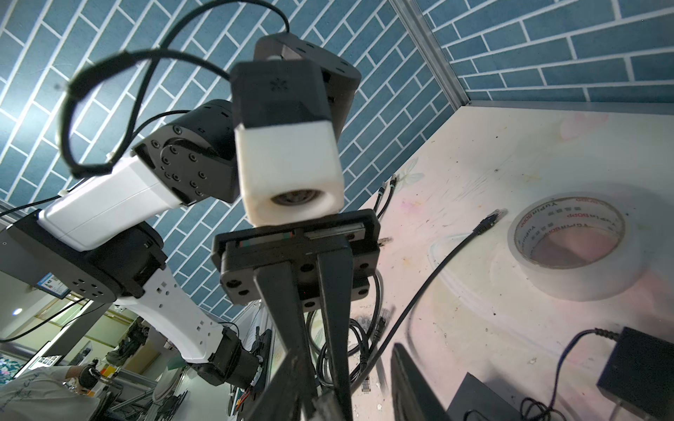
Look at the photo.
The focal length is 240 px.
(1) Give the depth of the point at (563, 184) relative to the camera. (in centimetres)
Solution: The camera is 30.6 cm from the point at (563, 184).
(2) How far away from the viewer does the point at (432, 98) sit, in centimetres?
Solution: 66.4 cm from the camera.
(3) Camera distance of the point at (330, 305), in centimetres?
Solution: The camera is 11.4 cm from the point at (330, 305).
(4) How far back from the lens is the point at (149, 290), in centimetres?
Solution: Roughly 33.9 cm.
